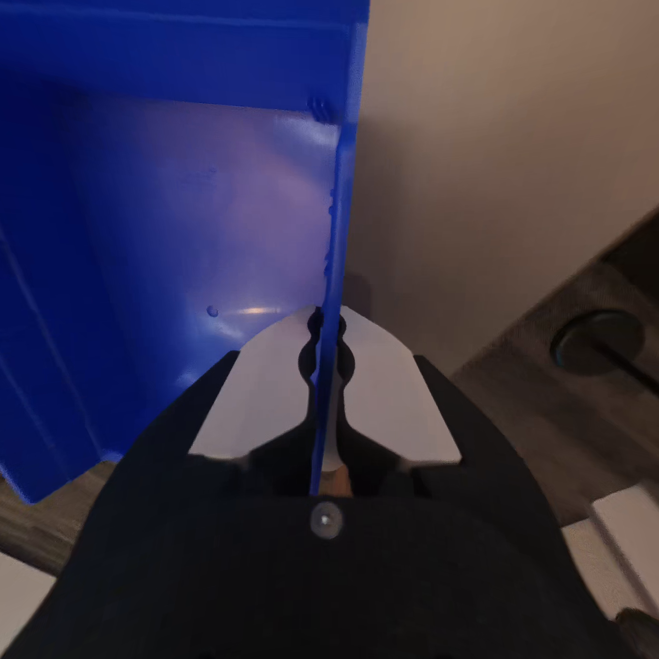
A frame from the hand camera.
| spatial distance the surface at (459, 322) to the surface at (324, 462) | 0.193 metres |
| depth excess of the surface at (324, 462) over the surface at (459, 322) | 0.091 metres |
| viewer distance to the surface at (655, 427) | 1.018 metres |
| point-to-point distance the surface at (78, 414)–the surface at (30, 128) | 0.189 metres |
| the surface at (30, 128) z-depth | 0.161 metres |
| camera range to the surface at (393, 173) | 0.158 metres |
